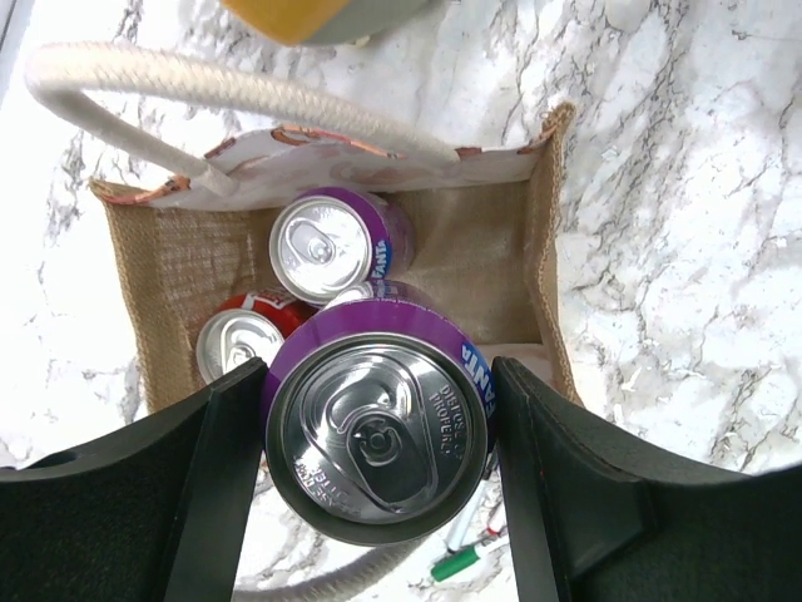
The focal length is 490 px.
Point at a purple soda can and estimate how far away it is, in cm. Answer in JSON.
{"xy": [380, 395], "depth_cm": 11.8}
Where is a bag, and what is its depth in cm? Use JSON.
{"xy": [191, 237], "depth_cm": 27.5}
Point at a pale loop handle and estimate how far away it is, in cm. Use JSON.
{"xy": [63, 69], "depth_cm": 11.0}
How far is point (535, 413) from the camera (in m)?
0.098
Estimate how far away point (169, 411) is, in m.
0.100
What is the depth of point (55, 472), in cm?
6.7
